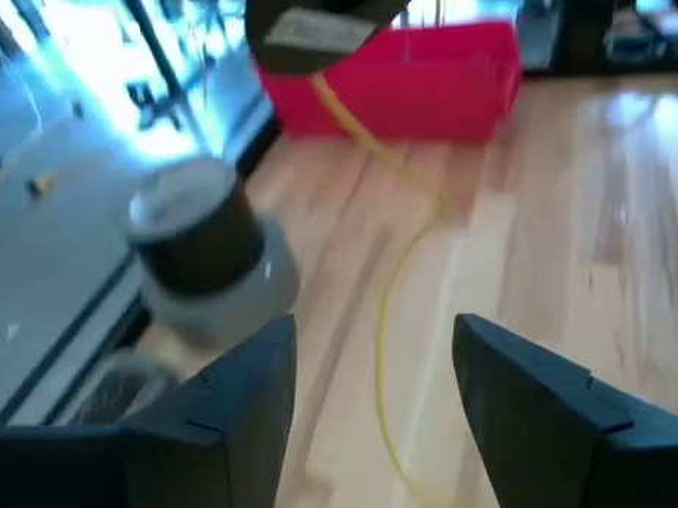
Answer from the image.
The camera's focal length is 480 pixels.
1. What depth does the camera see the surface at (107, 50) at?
362.8 centimetres
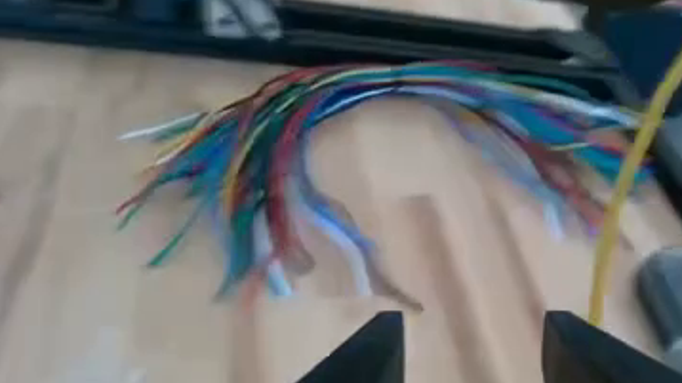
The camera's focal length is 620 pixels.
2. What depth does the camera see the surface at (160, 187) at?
35.6 centimetres
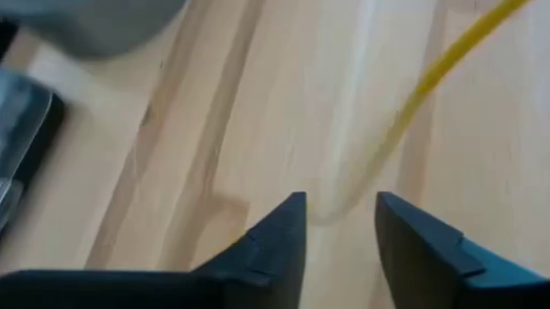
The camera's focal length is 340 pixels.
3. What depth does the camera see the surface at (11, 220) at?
22.1 centimetres
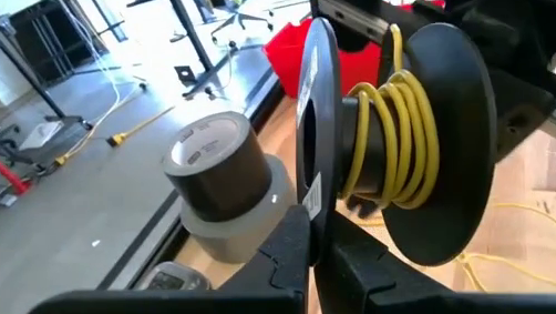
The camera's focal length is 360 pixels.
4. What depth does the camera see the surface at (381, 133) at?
10.2 centimetres
